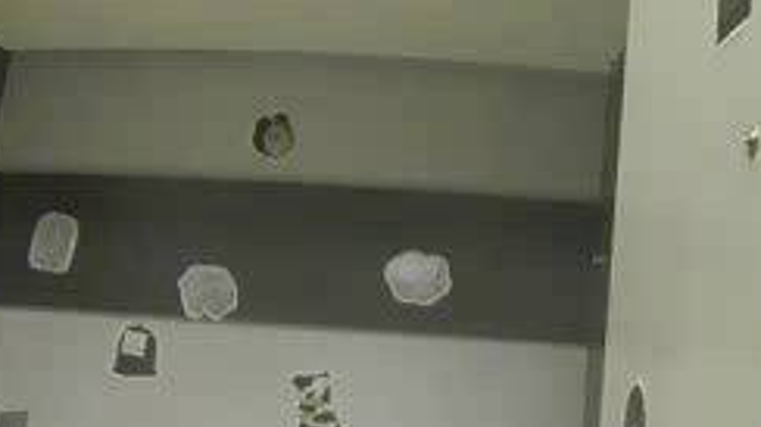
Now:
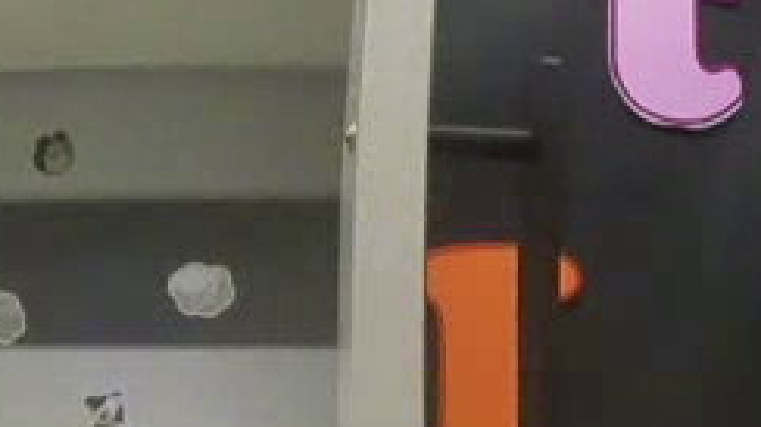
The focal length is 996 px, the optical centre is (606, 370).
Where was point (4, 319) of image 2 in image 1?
[216, 294]
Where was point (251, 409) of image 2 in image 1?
[458, 399]
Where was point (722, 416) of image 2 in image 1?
out of view
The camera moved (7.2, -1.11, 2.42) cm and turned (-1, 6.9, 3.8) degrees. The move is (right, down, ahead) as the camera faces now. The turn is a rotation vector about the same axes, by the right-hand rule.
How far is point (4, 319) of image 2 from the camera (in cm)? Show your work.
In image 1: (216, 294)
Lens distortion: too large to triangulate
Depth by eye ~ 70.1 cm
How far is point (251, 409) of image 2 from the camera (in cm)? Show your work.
In image 1: (458, 399)
Lens distortion: too large to triangulate
Depth by eye ~ 75.9 cm
